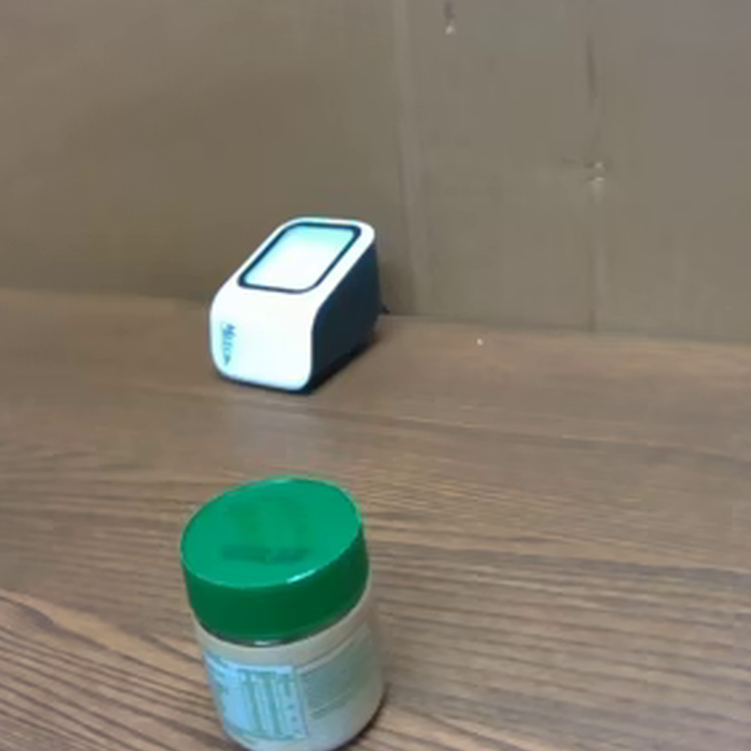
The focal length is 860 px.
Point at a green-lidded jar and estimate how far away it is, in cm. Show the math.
Location: (272, 545)
Endpoints: (196, 633), (372, 604)
Apparent size = √((372 - 196)² + (633 - 604)²) = 178 px
Physical size ≈ 6.2 cm
Distance from the camera = focal length · physical size / apparent size = 860 · 6.2 / 178 = 30.0 cm
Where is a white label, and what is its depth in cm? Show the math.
Location: (277, 699)
Endpoints: (218, 703), (372, 674)
Apparent size = √((372 - 218)² + (703 - 674)²) = 157 px
Physical size ≈ 5.6 cm
Distance from the camera = focal length · physical size / apparent size = 860 · 5.6 / 157 = 30.7 cm
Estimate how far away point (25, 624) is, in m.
0.405
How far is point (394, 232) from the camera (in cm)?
68.9
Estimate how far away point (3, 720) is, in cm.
35.2
